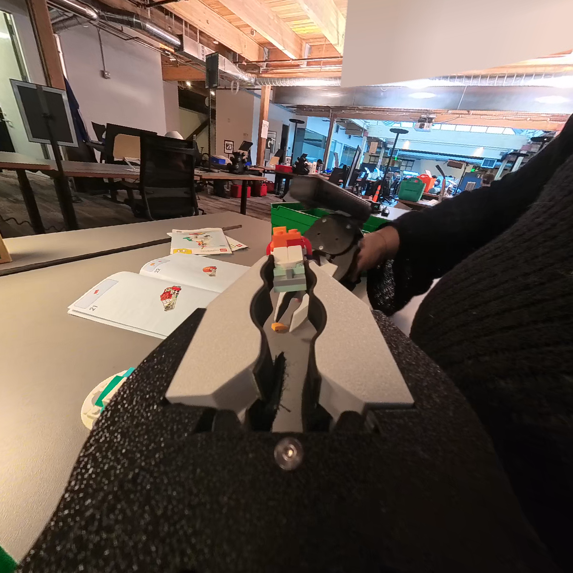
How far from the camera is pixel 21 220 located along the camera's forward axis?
2598 millimetres

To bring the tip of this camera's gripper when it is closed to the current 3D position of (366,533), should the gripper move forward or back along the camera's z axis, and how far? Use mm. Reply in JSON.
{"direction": "back", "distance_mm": 112}

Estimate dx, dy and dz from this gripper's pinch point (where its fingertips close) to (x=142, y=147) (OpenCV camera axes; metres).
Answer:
(-1.042, -0.989, 1.590)

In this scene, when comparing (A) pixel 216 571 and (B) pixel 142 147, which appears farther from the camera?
(B) pixel 142 147

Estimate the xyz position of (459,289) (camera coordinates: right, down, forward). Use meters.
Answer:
(0.138, 0.002, 0.192)

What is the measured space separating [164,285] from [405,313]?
39.6 cm

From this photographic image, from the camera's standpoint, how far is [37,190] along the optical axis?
383.9cm

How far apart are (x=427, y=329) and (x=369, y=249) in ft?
0.54

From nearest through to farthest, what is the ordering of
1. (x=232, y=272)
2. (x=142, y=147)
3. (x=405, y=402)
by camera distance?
1. (x=405, y=402)
2. (x=232, y=272)
3. (x=142, y=147)

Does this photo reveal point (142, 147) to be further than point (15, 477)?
Yes

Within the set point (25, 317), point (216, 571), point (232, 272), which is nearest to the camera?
point (216, 571)

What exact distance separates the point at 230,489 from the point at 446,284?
23.9cm

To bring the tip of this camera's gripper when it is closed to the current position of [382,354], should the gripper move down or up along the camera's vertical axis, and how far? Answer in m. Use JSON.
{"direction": "down", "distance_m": 0.037}

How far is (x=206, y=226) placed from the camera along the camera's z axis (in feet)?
2.34

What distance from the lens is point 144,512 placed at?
0.137 ft

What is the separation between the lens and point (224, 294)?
10.3cm

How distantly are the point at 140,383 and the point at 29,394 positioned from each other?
0.23 meters

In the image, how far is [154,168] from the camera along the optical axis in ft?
6.16

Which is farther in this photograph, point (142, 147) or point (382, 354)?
point (142, 147)

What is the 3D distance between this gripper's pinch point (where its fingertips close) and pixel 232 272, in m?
0.32

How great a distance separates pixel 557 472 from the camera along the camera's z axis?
8.0 centimetres

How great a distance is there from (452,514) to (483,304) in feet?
0.52

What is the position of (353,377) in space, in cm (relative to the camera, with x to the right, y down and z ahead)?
(1.9, 2.6, 6.9)

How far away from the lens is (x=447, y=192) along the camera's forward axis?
421.9 cm

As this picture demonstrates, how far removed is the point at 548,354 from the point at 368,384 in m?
0.10

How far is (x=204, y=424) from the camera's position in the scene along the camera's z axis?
61 mm

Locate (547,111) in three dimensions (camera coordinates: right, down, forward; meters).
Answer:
(4.493, -3.015, 4.134)
